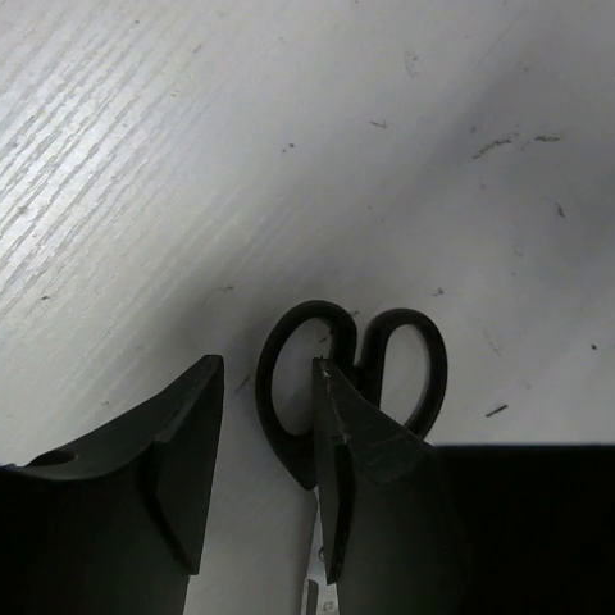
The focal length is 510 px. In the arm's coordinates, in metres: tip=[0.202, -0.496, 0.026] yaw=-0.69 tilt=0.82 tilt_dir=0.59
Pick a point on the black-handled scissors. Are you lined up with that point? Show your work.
Black-handled scissors: pixel (291, 447)
Where the gripper would land, going straight down: (260, 364)
Offset right in the picture ≈ 0.011 m
Offset up in the picture ≈ -0.029 m
Picture right, in the arm's axes = (cos(yaw), sin(yaw)) = (cos(-0.69), sin(-0.69)) = (0.771, -0.637)
Picture up, in the arm's axes = (-sin(yaw), cos(yaw)) = (0.637, 0.771)
Move = offset right × picture right + offset up × picture up = 0.011 × (0.771, -0.637) + (-0.029) × (0.637, 0.771) = (-0.010, -0.029) m
Target = tip + move = (0.202, -0.496) + (-0.010, -0.029) = (0.192, -0.525) m
Distance to move = √((-0.010)² + (-0.029)²) = 0.031 m
Lined up (within 0.02 m)? 0.031 ≥ 0.02, so no
